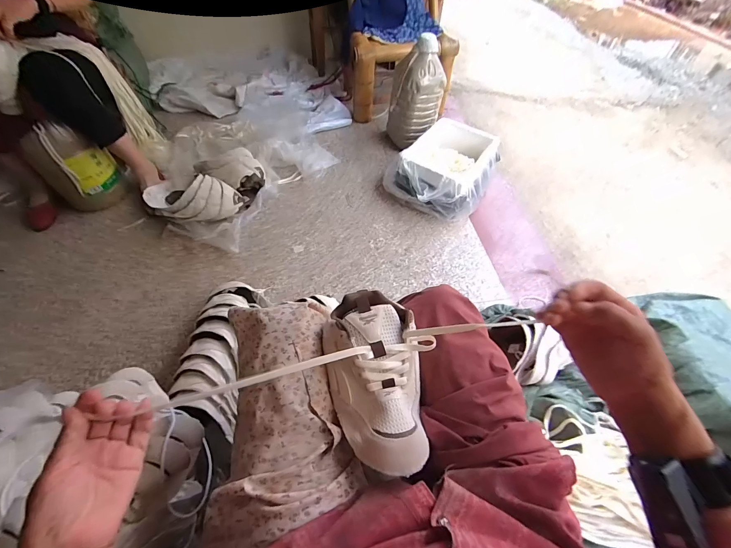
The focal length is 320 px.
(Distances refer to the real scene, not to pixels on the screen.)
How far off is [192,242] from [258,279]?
0.27 metres

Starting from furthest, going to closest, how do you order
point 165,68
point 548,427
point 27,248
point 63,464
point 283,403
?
1. point 165,68
2. point 27,248
3. point 548,427
4. point 283,403
5. point 63,464

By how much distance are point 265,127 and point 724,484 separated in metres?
1.55

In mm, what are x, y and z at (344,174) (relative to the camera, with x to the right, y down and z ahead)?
(-86, -405, 1309)

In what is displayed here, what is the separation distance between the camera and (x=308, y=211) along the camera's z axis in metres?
1.17

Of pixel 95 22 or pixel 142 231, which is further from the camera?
pixel 95 22

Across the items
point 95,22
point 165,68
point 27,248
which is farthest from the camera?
point 165,68

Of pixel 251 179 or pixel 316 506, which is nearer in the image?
pixel 316 506

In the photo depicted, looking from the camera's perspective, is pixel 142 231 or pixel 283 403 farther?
pixel 142 231

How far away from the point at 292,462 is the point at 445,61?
1646 mm

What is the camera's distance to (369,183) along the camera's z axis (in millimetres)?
1279

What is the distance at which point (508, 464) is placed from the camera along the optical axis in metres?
0.34

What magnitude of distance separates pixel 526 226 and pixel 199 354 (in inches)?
42.81

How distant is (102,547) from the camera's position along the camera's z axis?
264mm

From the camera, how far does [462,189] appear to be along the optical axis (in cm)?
106.2

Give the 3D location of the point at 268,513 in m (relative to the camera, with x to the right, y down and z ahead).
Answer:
(-0.093, 0.230, 0.314)

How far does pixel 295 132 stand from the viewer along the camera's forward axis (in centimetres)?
141.4

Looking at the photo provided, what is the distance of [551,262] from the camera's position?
1.10 metres

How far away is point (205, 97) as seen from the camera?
153.6cm

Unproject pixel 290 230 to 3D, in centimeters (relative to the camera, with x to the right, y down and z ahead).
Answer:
(-25.7, -15.2, 111.6)

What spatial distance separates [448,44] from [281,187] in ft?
3.20

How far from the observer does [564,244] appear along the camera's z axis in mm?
1206

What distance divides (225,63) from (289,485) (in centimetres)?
217.8
